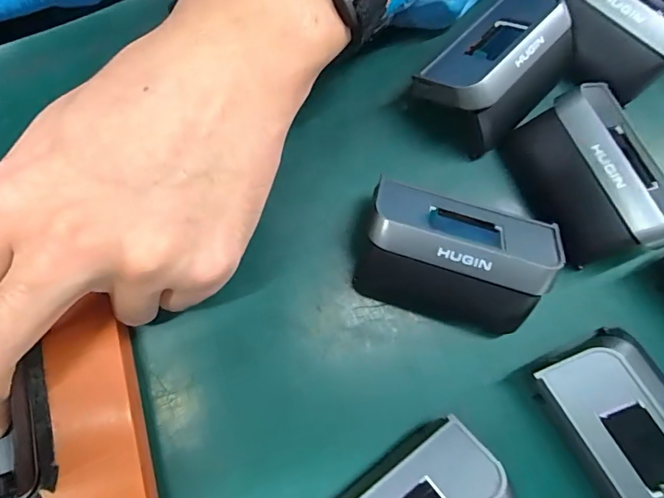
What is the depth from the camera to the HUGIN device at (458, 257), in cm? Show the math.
Edges: (360, 232), (550, 287)
Actual size parallel to the image plane ≈ 8.2 cm
Size in pixels = √((550 - 360)² + (287 - 232)²) = 198 px
Focal length ≈ 440 px
Distance = focal length × actual size / size in pixels = 440 × 8.2 / 198 = 18.2 cm
